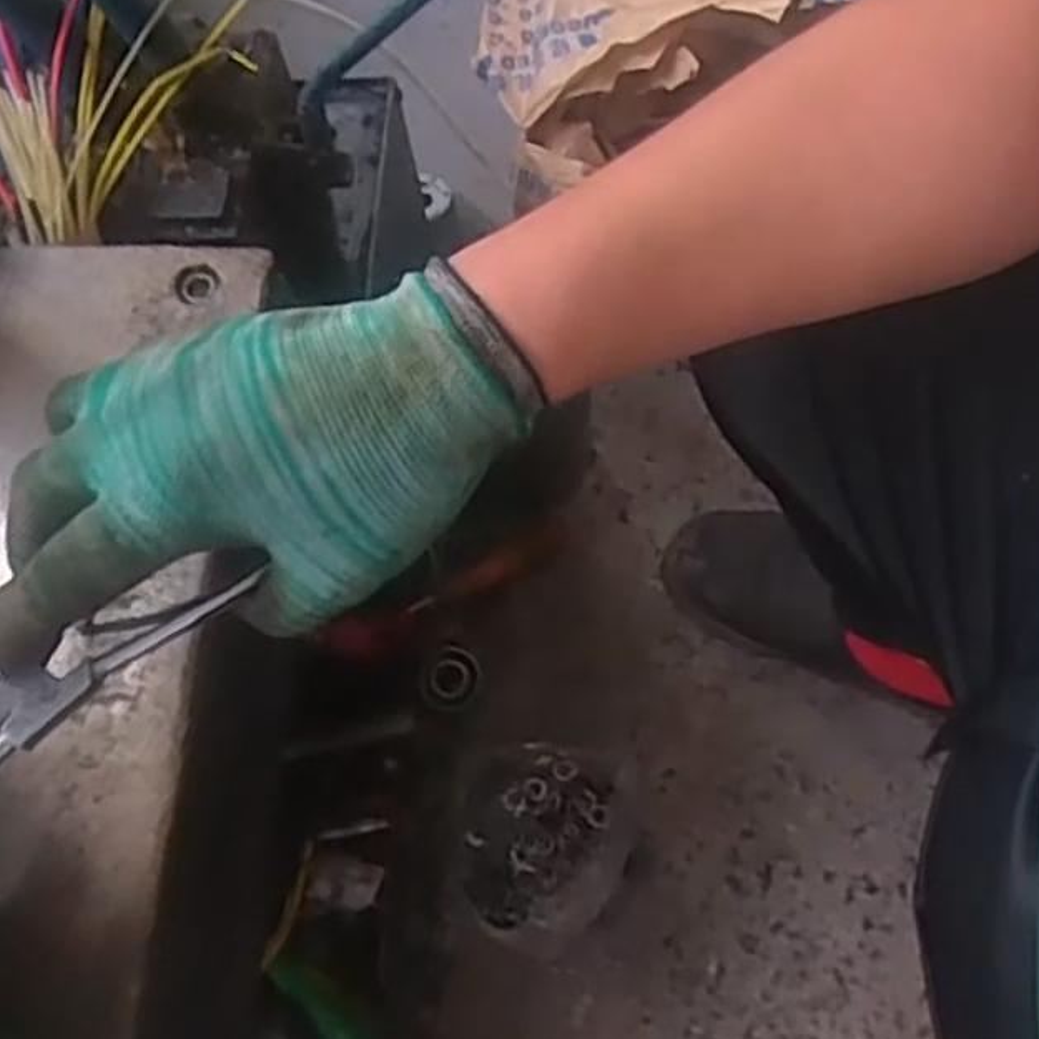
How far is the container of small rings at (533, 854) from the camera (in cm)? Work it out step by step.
Edge pixels: (546, 744), (546, 963)
Physical size ~ 14.7 cm
Size in pixels = 963 - 744 = 219 px
Focal length ~ 1070 px
Distance = focal length * physical size / size in pixels = 1070 * 14.7 / 219 = 71.8 cm
